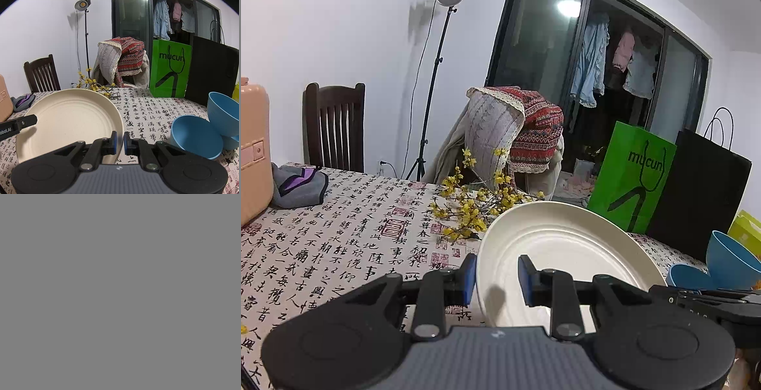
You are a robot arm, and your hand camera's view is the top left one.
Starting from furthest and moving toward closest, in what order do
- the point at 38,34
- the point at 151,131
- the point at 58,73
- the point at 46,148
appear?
the point at 58,73
the point at 38,34
the point at 151,131
the point at 46,148

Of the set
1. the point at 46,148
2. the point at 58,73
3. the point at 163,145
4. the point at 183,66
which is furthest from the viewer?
the point at 58,73

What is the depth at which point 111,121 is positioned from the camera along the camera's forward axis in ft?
0.578

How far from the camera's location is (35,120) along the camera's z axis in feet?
0.495

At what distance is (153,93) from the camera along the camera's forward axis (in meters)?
0.516

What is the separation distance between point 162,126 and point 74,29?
1.794m

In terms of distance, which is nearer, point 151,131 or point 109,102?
point 109,102

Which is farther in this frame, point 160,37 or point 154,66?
point 160,37

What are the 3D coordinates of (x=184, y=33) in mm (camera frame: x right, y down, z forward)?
(1659, -1930, 2022)

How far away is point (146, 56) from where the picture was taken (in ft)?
3.364

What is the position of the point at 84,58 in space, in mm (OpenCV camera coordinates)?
(-537, -756, 1516)

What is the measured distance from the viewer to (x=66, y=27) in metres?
1.103

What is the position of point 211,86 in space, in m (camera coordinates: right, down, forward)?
(0.431, -0.101, 0.383)

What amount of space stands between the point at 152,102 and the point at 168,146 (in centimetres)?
41.0

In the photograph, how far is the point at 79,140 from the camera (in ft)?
0.540

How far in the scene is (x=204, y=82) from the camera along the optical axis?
40.2cm

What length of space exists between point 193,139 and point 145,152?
0.910ft

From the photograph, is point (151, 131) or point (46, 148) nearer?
point (46, 148)

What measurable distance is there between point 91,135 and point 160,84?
0.417m

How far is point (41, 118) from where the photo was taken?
0.176 m

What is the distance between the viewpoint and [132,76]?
3.718 ft

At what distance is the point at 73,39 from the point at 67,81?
69.2cm

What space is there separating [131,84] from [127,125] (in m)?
0.811
